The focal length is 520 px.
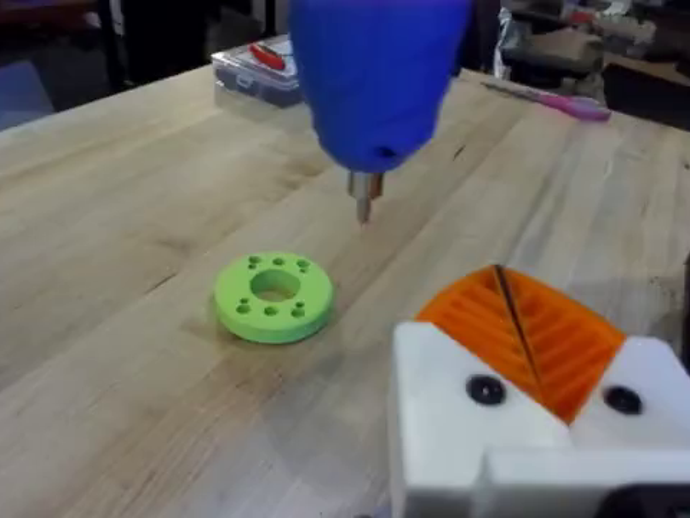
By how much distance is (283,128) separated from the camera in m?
0.669

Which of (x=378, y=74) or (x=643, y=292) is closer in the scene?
(x=378, y=74)

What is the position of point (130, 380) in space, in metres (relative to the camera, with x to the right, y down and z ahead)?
(-0.138, 0.078, 0.344)

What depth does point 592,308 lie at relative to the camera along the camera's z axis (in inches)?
17.60

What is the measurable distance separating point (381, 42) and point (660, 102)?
183.3 cm

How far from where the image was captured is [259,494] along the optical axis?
291 mm

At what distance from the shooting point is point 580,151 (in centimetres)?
71.1

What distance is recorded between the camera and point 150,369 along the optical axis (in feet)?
1.157

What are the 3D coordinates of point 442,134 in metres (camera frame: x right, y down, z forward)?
(0.133, -0.170, 0.711)

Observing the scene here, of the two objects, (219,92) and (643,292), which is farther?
(219,92)

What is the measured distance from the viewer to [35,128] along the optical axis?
602 mm

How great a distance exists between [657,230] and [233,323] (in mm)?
472

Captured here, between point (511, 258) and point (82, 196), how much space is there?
0.411m

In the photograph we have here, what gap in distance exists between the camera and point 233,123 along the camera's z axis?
2.194ft

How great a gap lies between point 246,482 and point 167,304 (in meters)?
0.161

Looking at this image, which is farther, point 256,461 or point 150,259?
point 150,259

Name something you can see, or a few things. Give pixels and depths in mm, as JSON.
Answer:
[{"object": "screwdriver", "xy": [377, 78], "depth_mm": 134}, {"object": "green disc", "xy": [275, 297], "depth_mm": 416}]

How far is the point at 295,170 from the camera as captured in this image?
23.13 inches
